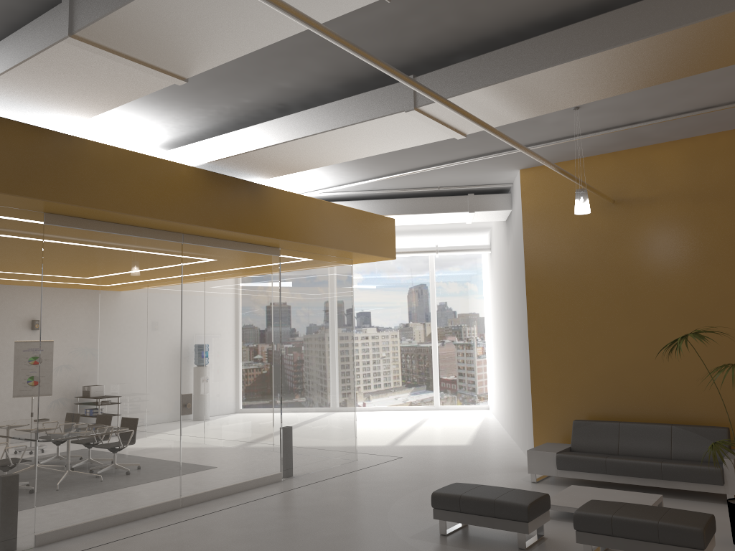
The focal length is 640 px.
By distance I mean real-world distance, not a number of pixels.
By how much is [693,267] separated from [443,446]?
209 inches

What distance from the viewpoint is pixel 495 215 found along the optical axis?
1144 centimetres

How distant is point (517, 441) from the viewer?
11.4m

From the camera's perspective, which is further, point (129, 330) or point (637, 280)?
point (637, 280)

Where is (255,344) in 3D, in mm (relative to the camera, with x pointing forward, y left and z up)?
(8698, 1535, -946)

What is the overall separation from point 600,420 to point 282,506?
454 cm

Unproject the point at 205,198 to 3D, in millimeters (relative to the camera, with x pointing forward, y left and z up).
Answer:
(7554, 1921, 916)

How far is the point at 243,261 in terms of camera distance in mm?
8648

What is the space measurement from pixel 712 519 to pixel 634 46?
150 inches

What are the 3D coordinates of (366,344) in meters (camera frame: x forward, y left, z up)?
(17.93, 0.03, -1.95)

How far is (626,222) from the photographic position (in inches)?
350

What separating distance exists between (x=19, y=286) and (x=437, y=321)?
42.0 feet

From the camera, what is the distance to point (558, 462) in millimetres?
8120

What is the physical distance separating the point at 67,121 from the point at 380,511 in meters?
5.25

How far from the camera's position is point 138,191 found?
6.82 m

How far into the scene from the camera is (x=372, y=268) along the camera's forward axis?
18123 millimetres

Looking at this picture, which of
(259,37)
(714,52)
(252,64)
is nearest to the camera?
(259,37)

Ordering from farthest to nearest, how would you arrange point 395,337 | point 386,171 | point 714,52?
1. point 395,337
2. point 386,171
3. point 714,52

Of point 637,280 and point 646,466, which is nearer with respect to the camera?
point 646,466

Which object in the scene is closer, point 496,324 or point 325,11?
point 325,11

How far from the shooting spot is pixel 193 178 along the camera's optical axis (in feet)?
24.4

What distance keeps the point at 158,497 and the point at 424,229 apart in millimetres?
9269

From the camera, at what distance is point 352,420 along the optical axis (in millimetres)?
10274
